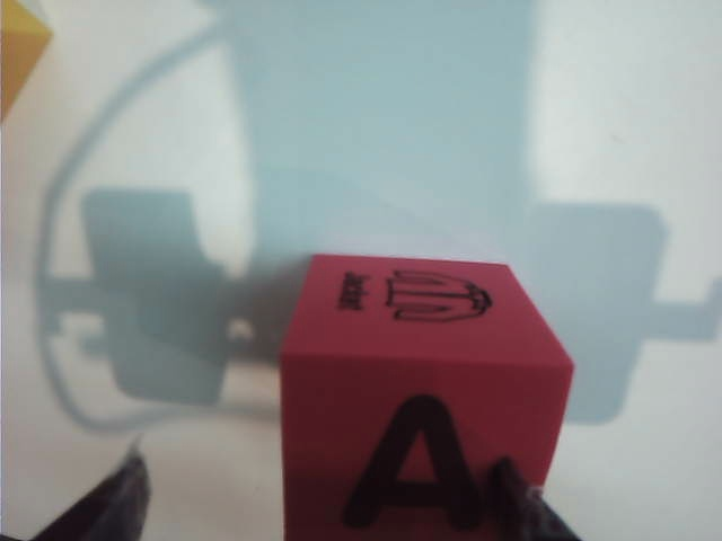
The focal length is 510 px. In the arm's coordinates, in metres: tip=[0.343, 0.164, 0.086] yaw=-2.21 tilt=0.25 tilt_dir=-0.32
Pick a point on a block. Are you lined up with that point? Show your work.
Block: at (423, 395)
Going straight down, the gripper lands at: (320, 463)
Offset right in the picture ~ 0.019 m
Offset up in the picture ~ 0.016 m
Picture right, in the arm's axes = (cos(yaw), sin(yaw)) = (cos(-2.21), sin(-2.21)) = (-0.597, -0.803)
Picture up, in the arm's axes = (-sin(yaw), cos(yaw)) = (0.803, -0.597)
Move = offset right * picture right + offset up * picture up = 0.019 * (-0.597, -0.803) + 0.016 * (0.803, -0.597) = (0.002, -0.025) m
Target = tip + move = (0.343, 0.164) + (0.002, -0.025) = (0.345, 0.139) m
Distance to move = sqrt(0.002**2 + (-0.025)**2) = 0.025 m
Lined up (within 0.02 m)? 0.025 >= 0.02, so no
